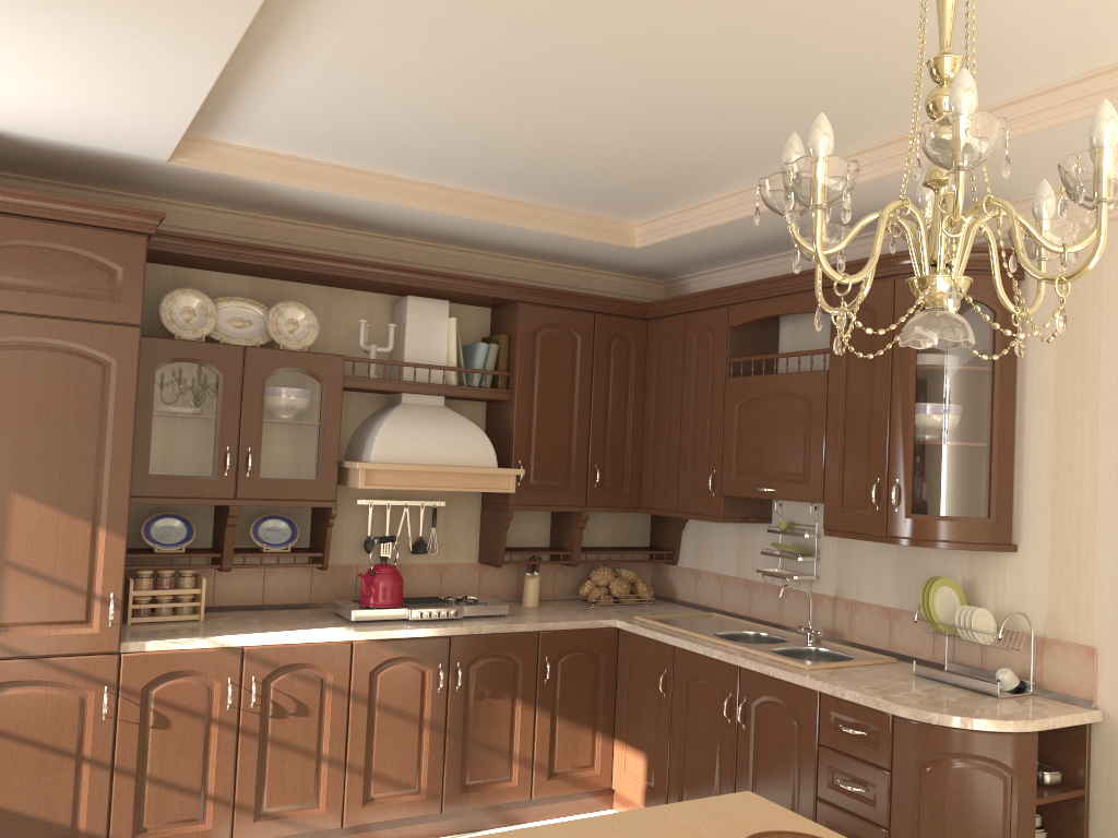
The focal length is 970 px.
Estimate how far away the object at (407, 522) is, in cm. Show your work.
Opposite edges: (403, 505), (408, 544)
Real size ≈ 17.8 cm
Size in the image = sqrt((408 - 403)^2 + (544 - 505)^2) = 39 px
Depth = focal length * real size / size in the image = 970 * 17.8 / 39 = 442.7 cm
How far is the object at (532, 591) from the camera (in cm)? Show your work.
Opposite edges: (532, 570), (530, 607)
Real size ≈ 17.8 cm
Size in the image = sqrt((532 - 530)^2 + (607 - 570)^2) = 37 px
Depth = focal length * real size / size in the image = 970 * 17.8 / 37 = 466.6 cm
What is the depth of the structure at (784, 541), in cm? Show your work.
Opposite edges: (811, 503), (801, 590)
Real size ≈ 37.7 cm
Size in the image = sqrt((811 - 801)^2 + (590 - 503)^2) = 88 px
Depth = focal length * real size / size in the image = 970 * 37.7 / 88 = 415.6 cm
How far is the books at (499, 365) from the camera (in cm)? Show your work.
Opposite edges: (495, 334), (495, 388)
Real size ≈ 25.3 cm
Size in the image = 388 - 334 = 54 px
Depth = focal length * real size / size in the image = 970 * 25.3 / 54 = 454.5 cm
